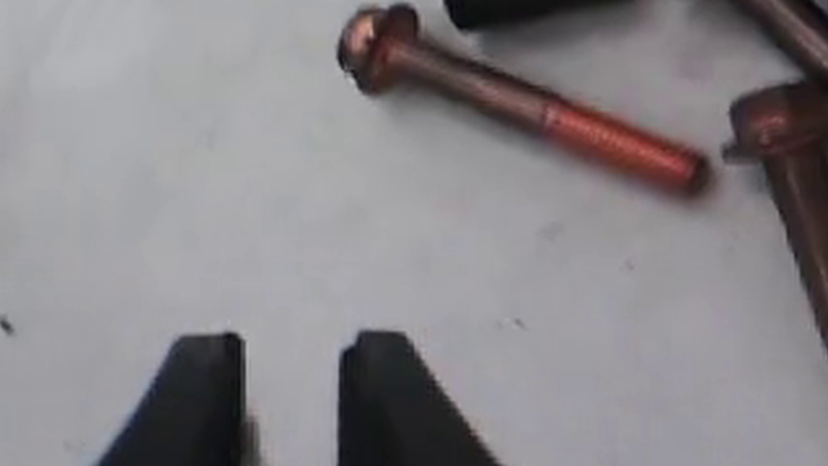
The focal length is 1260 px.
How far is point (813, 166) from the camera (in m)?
0.221
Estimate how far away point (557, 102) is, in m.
0.251
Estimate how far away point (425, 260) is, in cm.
26.0
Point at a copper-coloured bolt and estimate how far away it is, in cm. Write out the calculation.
Pixel: (384, 50)
Edges: (342, 34), (703, 153)
Apparent size = √((703 − 342)² + (153 − 34)²) = 380 px
Actual size ≈ 8.1 cm
Distance from the camera = focal length × actual size ÷ apparent size = 1260 × 8.1 ÷ 380 = 26.9 cm
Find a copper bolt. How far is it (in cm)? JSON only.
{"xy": [782, 125], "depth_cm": 22.2}
